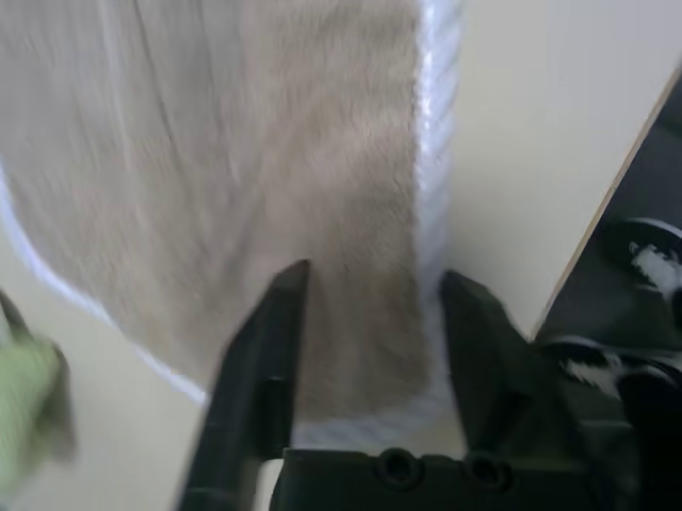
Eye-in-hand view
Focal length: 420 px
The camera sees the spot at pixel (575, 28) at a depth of 10 cm.
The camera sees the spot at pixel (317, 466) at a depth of 6 cm.
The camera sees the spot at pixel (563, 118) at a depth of 10 cm.
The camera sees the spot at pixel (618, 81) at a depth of 10 cm.
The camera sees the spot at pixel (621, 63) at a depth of 10 cm.
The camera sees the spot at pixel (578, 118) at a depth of 10 cm.
